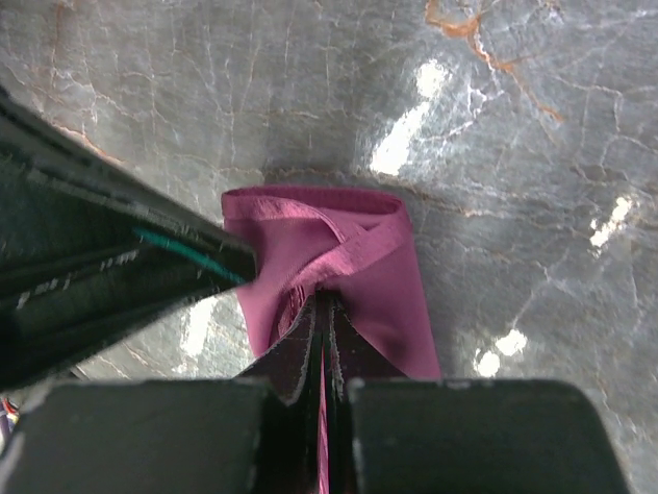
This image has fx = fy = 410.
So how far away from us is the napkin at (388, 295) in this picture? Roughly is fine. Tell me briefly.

Somewhere near 13 cm.

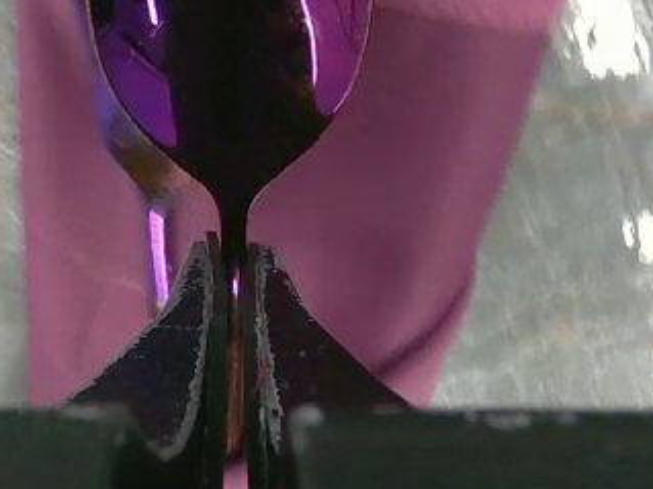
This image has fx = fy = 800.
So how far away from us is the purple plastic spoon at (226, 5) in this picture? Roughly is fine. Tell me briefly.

Somewhere near 12 cm.

